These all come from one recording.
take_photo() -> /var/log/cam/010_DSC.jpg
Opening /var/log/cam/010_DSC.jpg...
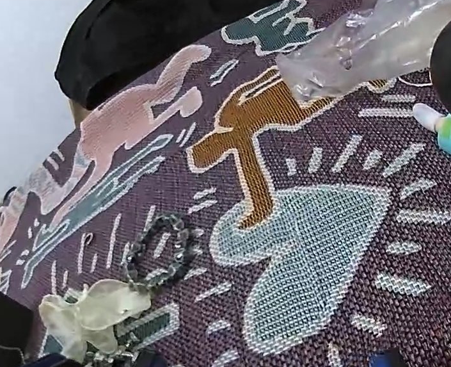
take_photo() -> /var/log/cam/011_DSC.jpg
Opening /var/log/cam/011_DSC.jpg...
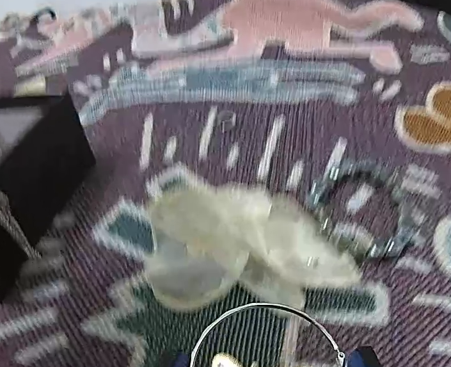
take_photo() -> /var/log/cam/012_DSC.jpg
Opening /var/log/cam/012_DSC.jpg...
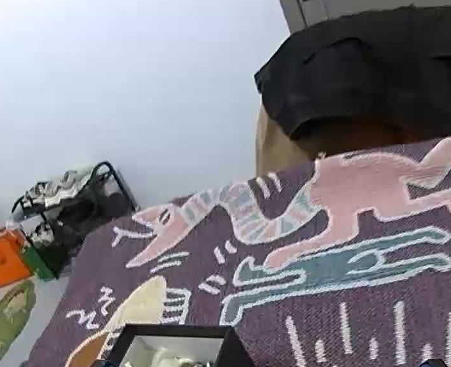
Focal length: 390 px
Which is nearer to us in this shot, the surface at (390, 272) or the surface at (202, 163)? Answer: the surface at (390, 272)
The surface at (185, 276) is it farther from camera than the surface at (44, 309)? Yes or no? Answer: no
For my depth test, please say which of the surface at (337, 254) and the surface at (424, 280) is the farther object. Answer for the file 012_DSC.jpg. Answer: the surface at (337, 254)
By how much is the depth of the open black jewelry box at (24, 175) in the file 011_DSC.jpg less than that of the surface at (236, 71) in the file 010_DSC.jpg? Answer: 21.7 cm
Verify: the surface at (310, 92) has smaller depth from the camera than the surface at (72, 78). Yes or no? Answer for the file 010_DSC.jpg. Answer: yes
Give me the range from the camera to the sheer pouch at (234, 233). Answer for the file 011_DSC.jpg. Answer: about 17.1 cm
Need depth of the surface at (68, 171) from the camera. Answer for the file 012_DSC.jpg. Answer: about 187.2 cm
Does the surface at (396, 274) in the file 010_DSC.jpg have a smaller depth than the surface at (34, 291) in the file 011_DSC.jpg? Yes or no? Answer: yes
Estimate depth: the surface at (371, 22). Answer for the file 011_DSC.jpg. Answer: about 37.2 cm
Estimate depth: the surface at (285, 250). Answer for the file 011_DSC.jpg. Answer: about 17.4 cm
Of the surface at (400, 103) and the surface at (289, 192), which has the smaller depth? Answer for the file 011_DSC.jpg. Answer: the surface at (289, 192)
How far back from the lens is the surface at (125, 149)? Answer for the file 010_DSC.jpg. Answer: about 45.5 cm
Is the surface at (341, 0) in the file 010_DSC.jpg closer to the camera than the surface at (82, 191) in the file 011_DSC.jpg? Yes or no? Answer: no
